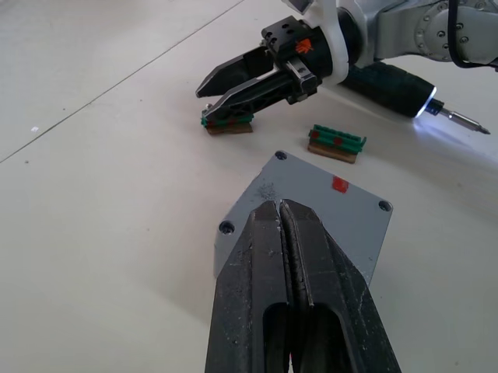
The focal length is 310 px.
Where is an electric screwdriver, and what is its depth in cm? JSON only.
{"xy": [389, 81], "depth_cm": 31.2}
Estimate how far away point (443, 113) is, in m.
0.32
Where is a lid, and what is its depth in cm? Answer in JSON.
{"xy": [334, 214], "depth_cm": 17.0}
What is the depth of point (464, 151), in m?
0.31
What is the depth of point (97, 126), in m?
0.26
